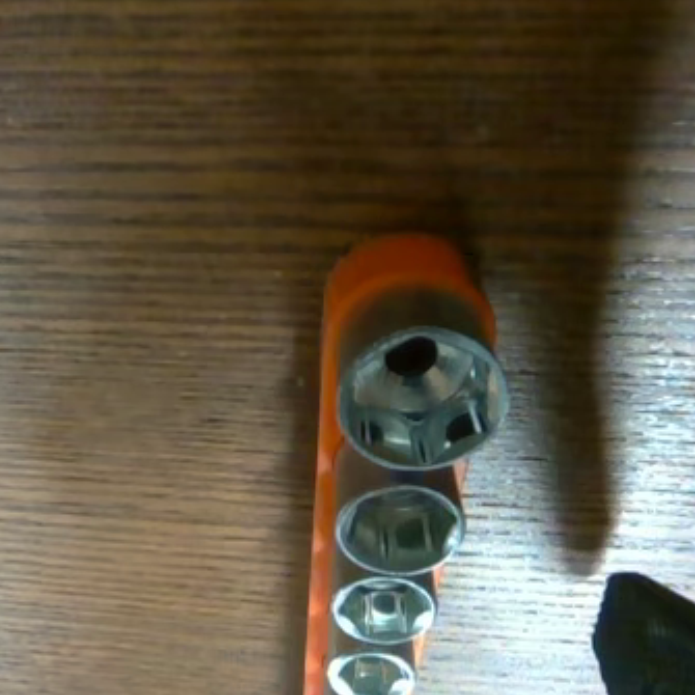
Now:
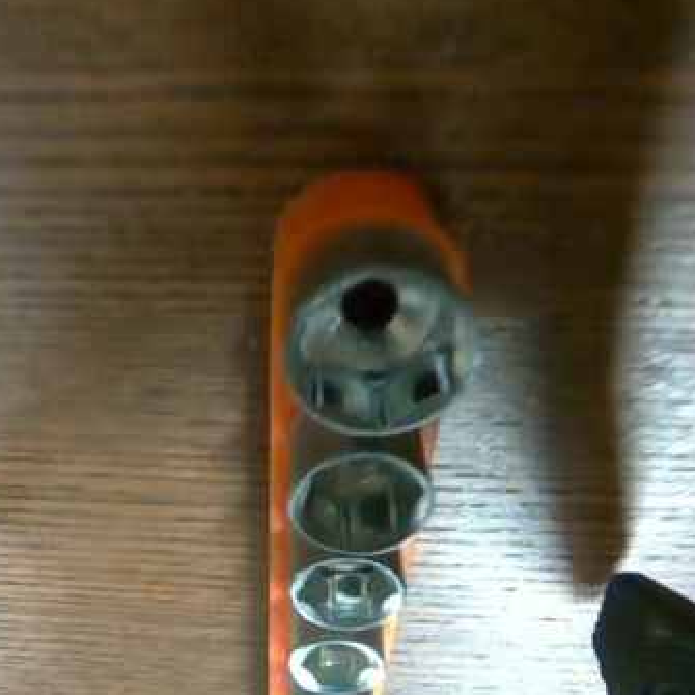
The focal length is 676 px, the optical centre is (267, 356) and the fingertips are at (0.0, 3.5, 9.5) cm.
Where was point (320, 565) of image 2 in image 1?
[360, 583]
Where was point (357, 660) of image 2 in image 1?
[390, 672]
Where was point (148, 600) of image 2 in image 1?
[192, 613]
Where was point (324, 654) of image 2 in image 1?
[359, 666]
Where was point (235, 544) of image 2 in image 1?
[276, 562]
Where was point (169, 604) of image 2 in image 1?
[211, 617]
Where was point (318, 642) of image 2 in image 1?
[355, 653]
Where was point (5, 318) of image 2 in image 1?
[80, 354]
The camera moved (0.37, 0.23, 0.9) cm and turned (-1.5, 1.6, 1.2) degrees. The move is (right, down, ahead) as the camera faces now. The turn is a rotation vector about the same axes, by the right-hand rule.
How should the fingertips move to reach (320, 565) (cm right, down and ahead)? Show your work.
Same point in image 1: (360, 583)
Lens distortion: small
With the camera's turn undone = (360, 583) rotated by (1.5, -1.6, -1.2) degrees = (345, 561)
Shift in x = 345 − 320 = 25 px
Pixels from centre = 345 − 267 = 78 px
Depth = (focal length × move right − pixels from centre × move ahead) ÷ shift = (676 × 0.37 − 78 × 0.9) ÷ 25 = (250.12 − 70.2) ÷ 25 = 179.92 ÷ 25 = 7.2 cm
Right of the camera = (x − centre x) × depth ÷ focal length = (320 − 267) × 7.2 ÷ 676 = 0.6 cm
Down from the camera = (y − centre y) × depth ÷ focal length = (565 − 356) × 7.2 ÷ 676 = 2.2 cm
From the fingertips = (right, down, depth) − fingertips = (0.6, 2.2, 7.2) − (0.0, 3.5, 9.5) = (0.6, -1.3, -2.3) cm
Would closing now pinch that exact spot? no
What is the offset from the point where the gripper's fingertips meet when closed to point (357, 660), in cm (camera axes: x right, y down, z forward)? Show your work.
Same point in image 1: (390, 672)
Lens distortion: small
With the camera's turn undone = (390, 672) rotated by (1.5, -1.6, -1.2) degrees = (376, 647)
Shift in x = 376 − 357 = 19 px
Pixels from centre = 376 − 267 = 109 px
Depth = (focal length × move right − pixels from centre × move ahead) ÷ shift = (676 × 0.37 − 109 × 0.9) ÷ 19 = (250.12 − 98.1) ÷ 19 = 152.02 ÷ 19 = 8.0 cm
Right of the camera = (x − centre x) × depth ÷ focal length = (357 − 267) × 8.0 ÷ 676 = 1.1 cm
Down from the camera = (y − centre y) × depth ÷ focal length = (660 − 356) × 8.0 ÷ 676 = 3.6 cm
From the fingertips = (right, down, depth) − fingertips = (1.1, 3.6, 8.0) − (0.0, 3.5, 9.5) = (1.1, 0.1, -1.5) cm
Would closing now pinch that exact spot? yes
